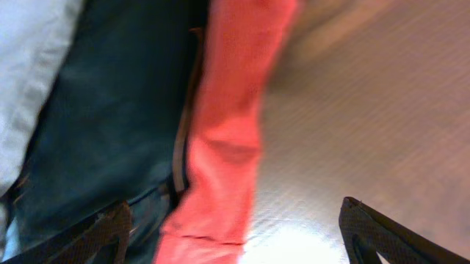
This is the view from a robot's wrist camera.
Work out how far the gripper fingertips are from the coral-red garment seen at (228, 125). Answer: 9.5 cm
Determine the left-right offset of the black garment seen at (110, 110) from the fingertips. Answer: left: 10.1 cm
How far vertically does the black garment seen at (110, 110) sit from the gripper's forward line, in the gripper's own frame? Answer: up: 0.6 cm
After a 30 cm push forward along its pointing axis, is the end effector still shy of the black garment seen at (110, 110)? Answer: no
